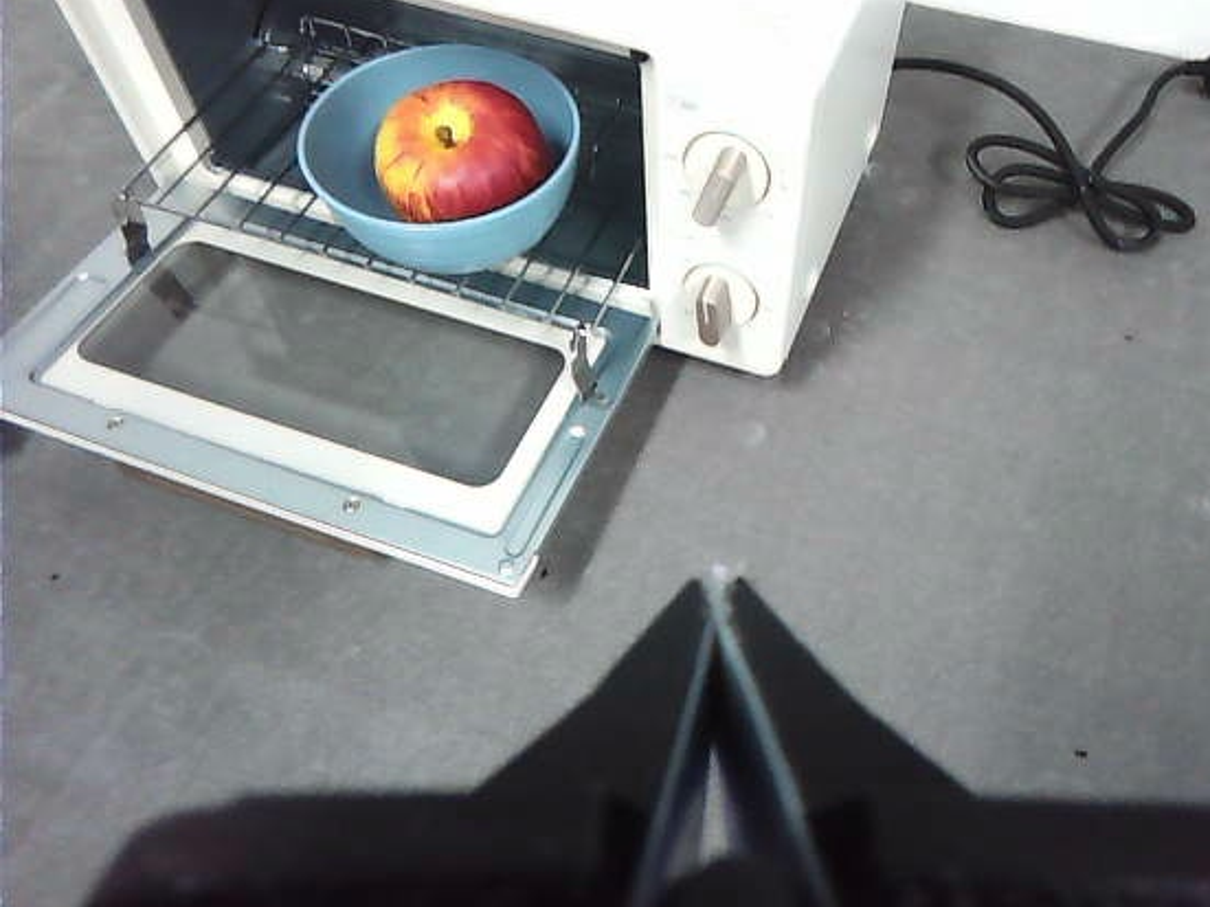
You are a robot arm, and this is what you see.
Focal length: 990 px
[request] Checking: how far is the apple at 462,146 from the bowl at 339,128 in millimeters? Answer in a sentence.
[reply] The vector from the apple at 462,146 to the bowl at 339,128 has a length of 75 millimetres.
[request] Between the oven at 407,413 and the apple at 462,146, what's closest to the camera? Answer in a sentence.
[reply] When the oven at 407,413 and the apple at 462,146 are compared by distance to the camera, the closer is the apple.
[request] I'm curious how wide the bowl at 339,128 is. [millimeters] Answer in a sentence.
[reply] The span of the bowl at 339,128 from edge to edge is 122 millimetres.
